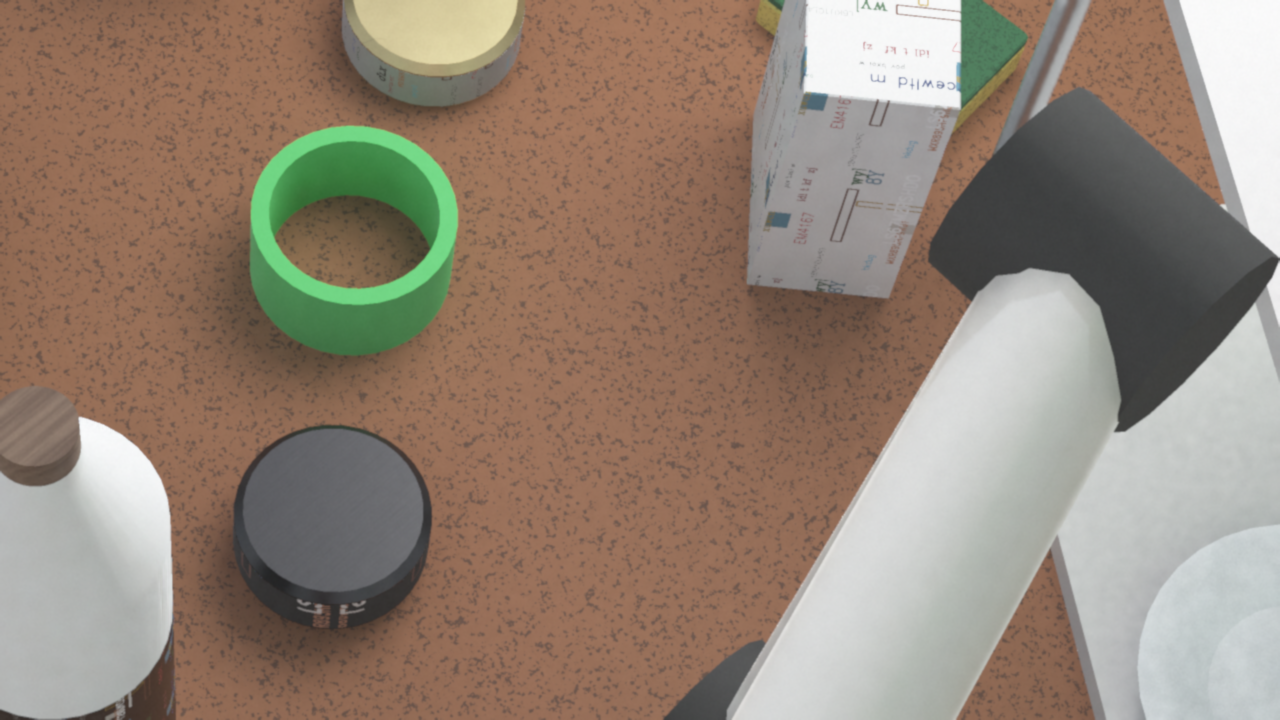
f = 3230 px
The box at x=849, y=140 is how far from the camera? A rough figure will do.
=> Maybe 5 feet.
Say the depth of the can at x=331, y=526. A rough figure will do.
=> The depth is 5 feet.
i need the depth for point x=3, y=361
A rough figure will do.
=> Around 5 feet.
At what distance from the camera does point x=247, y=248 appear? A rough figure will do.
=> That's 5 feet.
Say the depth of point x=422, y=286. A rough figure will do.
=> Estimated at 5 feet.
how far the box at x=849, y=140 from the can at x=331, y=526
A rough figure will do.
=> I get 1 foot.
